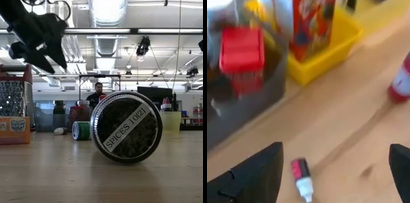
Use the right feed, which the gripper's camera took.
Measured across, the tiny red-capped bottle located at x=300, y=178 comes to 0.7 inches.
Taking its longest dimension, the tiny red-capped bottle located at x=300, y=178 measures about 2.0 inches.
